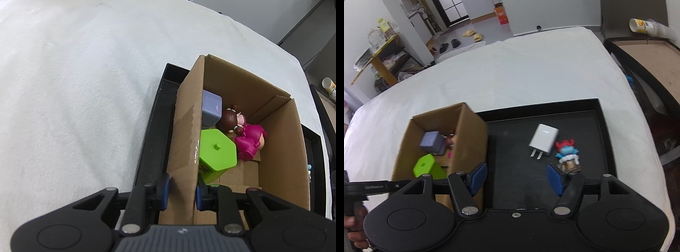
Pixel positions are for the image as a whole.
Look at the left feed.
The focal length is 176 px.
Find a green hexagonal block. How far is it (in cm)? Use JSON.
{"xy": [217, 152], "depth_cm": 18.4}
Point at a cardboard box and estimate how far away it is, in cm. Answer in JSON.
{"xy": [280, 143], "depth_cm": 22.5}
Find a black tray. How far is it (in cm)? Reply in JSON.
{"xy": [154, 129], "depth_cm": 23.0}
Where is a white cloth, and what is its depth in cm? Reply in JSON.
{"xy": [67, 85], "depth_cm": 20.9}
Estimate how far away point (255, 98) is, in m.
0.23
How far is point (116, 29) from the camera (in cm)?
28.6
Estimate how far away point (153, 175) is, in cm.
20.7
